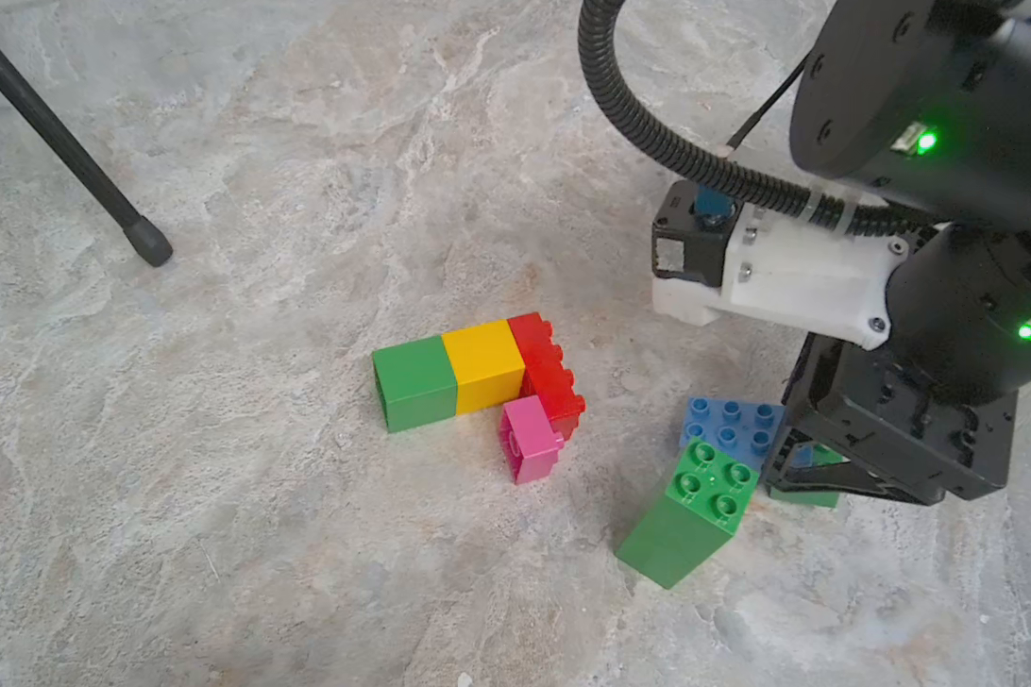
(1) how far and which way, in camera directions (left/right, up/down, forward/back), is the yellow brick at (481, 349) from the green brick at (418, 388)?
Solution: 3.2cm to the right, 2.0cm up, 1.3cm forward
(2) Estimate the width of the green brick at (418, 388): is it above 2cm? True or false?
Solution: True
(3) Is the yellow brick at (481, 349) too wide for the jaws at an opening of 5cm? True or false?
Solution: False
